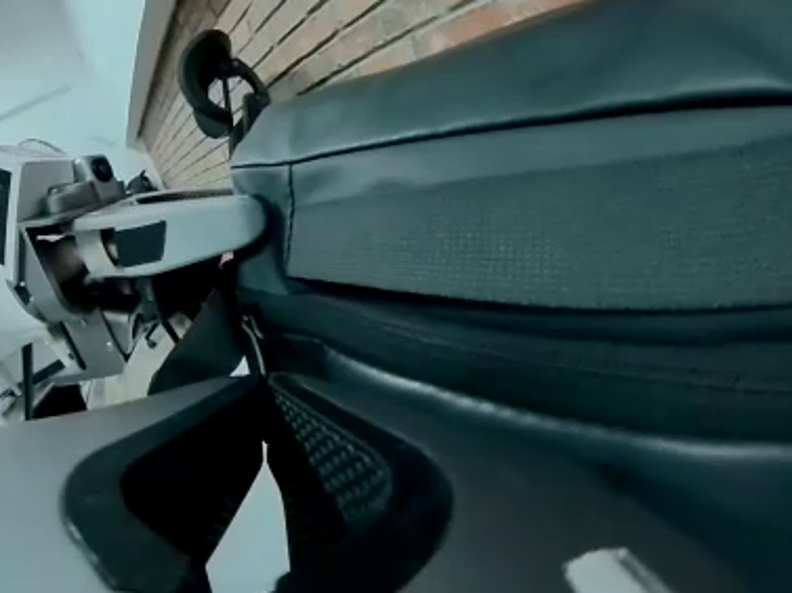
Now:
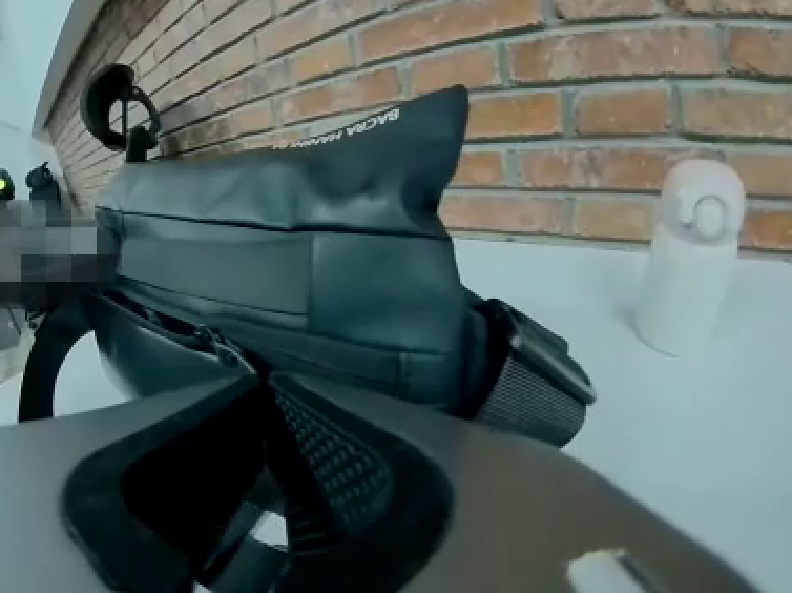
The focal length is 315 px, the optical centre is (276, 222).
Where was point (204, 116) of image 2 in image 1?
[321, 79]
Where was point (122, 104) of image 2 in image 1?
[222, 82]
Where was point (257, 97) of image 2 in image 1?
[392, 39]
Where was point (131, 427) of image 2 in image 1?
on the gripper
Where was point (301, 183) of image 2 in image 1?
moved
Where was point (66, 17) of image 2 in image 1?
[144, 7]
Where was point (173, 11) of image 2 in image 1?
out of view
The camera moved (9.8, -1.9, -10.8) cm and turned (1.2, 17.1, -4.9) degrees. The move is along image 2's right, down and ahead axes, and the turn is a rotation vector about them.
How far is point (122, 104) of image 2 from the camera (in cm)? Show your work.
In image 1: (222, 82)
Lens distortion: too large to triangulate
Depth ≈ 69.0 cm
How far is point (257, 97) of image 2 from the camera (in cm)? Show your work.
In image 1: (392, 39)
Lens distortion: too large to triangulate
Depth ≈ 56.2 cm
